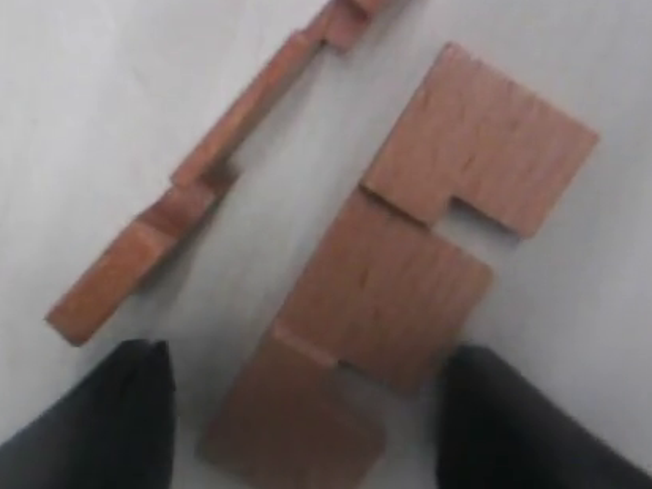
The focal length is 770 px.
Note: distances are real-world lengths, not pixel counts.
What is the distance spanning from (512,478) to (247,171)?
0.058 metres

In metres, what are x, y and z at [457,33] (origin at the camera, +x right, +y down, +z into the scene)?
(0.019, -0.030, 0.111)

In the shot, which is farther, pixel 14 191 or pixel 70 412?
pixel 14 191

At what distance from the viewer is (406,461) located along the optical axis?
4.99 inches

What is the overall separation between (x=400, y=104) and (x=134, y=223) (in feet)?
0.139

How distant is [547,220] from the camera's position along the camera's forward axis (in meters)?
0.116

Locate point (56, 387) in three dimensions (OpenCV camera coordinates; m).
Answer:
(-0.044, 0.023, 0.128)

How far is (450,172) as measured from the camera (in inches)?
4.36

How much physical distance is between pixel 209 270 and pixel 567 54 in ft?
0.203

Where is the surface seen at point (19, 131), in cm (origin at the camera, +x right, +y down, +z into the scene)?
(-4.7, -1.7, 11.8)

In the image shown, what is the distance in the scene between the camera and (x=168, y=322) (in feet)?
0.407

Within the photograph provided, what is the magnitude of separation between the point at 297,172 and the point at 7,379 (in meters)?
0.059

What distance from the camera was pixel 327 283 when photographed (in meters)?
0.118

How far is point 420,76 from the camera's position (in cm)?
11.3

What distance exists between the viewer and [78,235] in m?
0.122

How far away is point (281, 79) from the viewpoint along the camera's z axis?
9.6cm

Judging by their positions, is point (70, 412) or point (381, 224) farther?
point (381, 224)

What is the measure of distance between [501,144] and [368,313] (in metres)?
0.032

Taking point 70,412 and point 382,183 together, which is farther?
point 382,183

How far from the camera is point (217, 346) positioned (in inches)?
4.89
